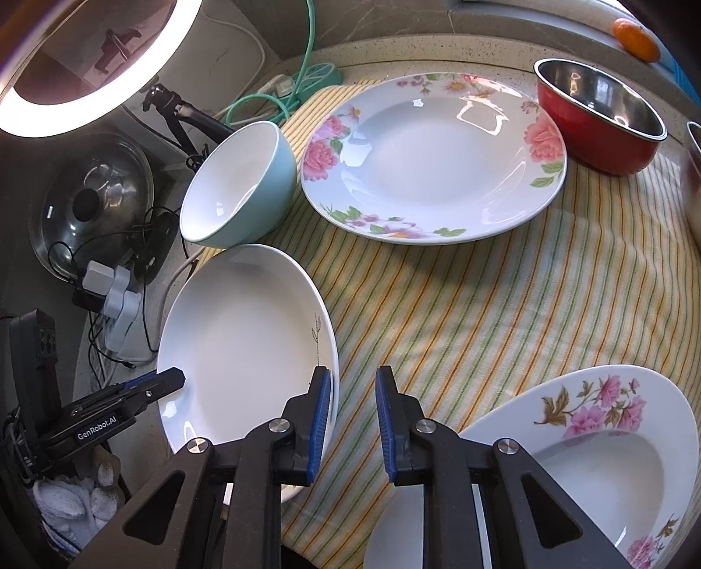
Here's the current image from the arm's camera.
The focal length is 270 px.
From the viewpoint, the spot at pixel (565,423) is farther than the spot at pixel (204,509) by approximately 0.03m.
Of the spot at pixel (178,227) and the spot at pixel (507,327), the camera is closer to the spot at pixel (507,327).
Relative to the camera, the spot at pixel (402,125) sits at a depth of 0.18m.
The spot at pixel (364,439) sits 0.14m from the camera.
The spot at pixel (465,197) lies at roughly 0.15m from the camera.
